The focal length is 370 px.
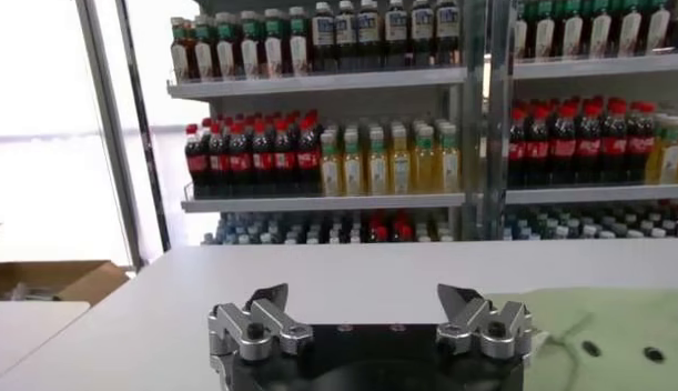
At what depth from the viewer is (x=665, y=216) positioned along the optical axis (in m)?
1.192

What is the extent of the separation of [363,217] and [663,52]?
102.4 centimetres

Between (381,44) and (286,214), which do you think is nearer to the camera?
(381,44)

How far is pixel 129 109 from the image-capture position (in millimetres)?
1837

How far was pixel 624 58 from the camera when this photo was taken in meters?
0.985

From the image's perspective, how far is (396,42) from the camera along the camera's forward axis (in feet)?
3.503

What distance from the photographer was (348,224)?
1338 mm

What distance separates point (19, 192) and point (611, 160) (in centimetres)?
275.5

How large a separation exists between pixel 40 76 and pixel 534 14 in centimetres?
221.7

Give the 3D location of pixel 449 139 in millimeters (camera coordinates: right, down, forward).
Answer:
(335, -169, 1094)

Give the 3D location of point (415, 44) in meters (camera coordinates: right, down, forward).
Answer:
(0.225, -0.441, 1.068)

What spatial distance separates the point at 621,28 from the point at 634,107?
0.229 m

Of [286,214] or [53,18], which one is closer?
[286,214]

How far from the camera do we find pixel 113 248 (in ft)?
6.854

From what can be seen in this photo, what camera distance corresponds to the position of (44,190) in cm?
201.3

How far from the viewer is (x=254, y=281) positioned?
1.680 feet

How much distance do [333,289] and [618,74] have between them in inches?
56.48

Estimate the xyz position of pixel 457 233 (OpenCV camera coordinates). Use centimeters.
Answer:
(42.1, 13.6, 128.4)

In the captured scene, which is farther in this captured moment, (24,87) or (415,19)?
(24,87)

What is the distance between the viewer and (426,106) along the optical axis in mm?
1391

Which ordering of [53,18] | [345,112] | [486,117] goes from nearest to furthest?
[486,117]
[345,112]
[53,18]

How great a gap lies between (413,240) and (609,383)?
0.899 m

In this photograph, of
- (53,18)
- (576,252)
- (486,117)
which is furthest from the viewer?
(53,18)
